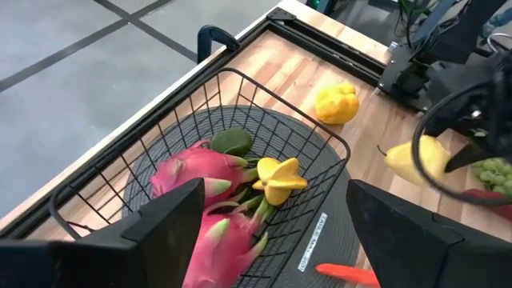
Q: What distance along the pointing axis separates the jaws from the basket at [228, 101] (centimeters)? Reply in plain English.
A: Around 42.0 centimeters to go.
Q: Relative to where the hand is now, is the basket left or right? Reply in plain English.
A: I'm going with left.
